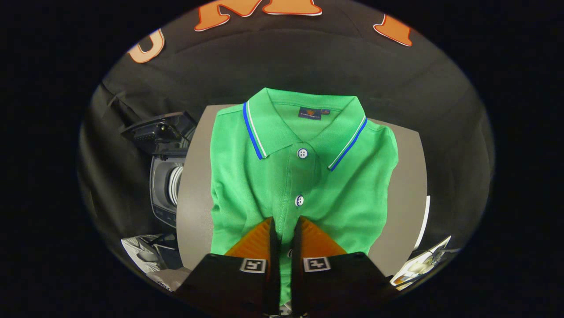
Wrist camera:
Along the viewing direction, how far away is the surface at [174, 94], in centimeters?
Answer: 60.6 cm.
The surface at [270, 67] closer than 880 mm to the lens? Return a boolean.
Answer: True
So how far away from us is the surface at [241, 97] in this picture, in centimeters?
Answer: 67.3 cm.
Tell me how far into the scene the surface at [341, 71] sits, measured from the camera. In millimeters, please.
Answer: 445 mm.
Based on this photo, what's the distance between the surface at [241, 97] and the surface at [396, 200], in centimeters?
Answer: 80.8 cm.
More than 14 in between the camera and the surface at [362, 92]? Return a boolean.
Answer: True
